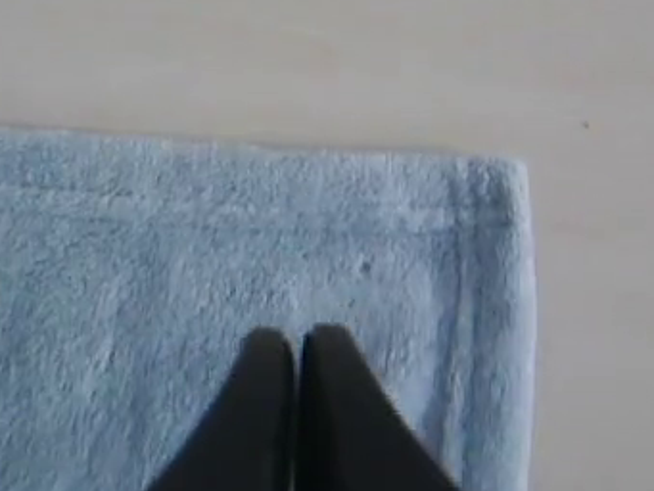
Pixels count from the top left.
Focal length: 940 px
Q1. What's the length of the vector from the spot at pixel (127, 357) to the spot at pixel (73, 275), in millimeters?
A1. Somewhere around 26 millimeters.

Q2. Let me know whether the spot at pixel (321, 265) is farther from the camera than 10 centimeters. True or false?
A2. True

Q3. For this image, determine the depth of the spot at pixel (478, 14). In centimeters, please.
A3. 27.0 centimeters or so.

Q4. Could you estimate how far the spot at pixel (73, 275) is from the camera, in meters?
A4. I'd estimate 0.245 meters.

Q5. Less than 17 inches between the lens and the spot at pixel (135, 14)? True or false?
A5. True

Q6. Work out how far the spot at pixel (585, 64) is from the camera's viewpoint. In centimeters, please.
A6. The depth is 26.9 centimeters.

